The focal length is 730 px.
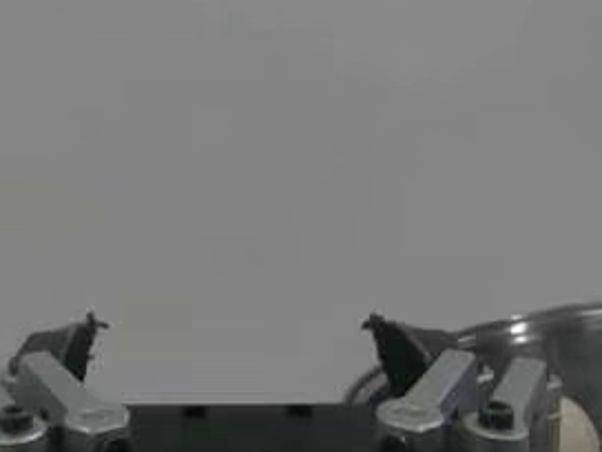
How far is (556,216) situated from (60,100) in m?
0.447

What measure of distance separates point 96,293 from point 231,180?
6.05 inches

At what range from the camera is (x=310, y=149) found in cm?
63.9

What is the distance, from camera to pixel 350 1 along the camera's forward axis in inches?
24.76

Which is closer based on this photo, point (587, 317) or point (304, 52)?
point (587, 317)

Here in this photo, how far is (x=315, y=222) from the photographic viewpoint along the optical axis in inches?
25.53

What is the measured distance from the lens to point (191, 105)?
617mm

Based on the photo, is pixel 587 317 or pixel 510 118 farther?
pixel 510 118

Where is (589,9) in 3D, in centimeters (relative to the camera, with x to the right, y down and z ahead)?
(25.2, -19.1, 66.8)

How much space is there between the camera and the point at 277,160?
0.636 m

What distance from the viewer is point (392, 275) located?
66.5 centimetres

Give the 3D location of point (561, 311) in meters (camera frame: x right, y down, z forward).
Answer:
(0.170, 0.055, 0.518)

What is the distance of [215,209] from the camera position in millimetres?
633

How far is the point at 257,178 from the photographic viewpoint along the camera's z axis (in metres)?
0.635

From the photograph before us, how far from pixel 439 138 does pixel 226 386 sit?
0.287m

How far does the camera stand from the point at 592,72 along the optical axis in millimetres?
674

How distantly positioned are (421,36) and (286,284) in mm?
246

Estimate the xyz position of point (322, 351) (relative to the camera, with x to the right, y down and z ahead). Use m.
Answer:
(0.016, 0.109, 0.665)

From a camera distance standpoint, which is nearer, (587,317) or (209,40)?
(587,317)

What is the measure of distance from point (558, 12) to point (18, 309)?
0.540 metres

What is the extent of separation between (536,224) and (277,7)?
0.979 feet
